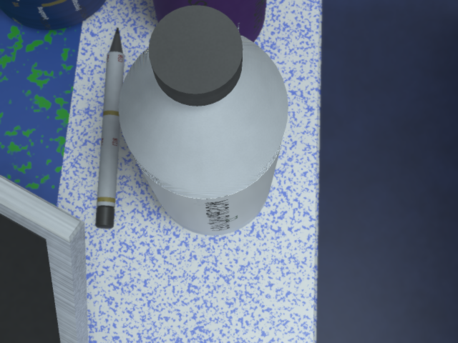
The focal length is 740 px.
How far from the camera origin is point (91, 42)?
0.451 metres

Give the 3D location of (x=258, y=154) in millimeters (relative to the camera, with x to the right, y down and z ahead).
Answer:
(11, -6, 284)

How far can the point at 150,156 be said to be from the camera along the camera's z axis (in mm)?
282

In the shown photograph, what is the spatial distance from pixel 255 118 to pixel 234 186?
0.114 ft

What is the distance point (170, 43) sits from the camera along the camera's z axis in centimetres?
23.5

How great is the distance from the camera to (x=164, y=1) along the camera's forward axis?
14.96 inches

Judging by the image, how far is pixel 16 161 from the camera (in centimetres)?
43.5

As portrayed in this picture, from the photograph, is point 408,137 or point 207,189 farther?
point 408,137

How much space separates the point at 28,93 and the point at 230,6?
5.71 inches

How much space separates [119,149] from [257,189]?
131 mm

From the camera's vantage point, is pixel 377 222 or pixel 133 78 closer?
pixel 133 78

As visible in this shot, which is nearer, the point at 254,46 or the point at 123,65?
the point at 254,46

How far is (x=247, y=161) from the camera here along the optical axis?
282mm

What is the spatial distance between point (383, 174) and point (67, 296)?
3.460 ft

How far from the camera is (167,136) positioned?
26.9 cm

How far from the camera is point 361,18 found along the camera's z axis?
1.330 m

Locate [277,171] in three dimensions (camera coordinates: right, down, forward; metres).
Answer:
(0.028, 0.000, 0.433)
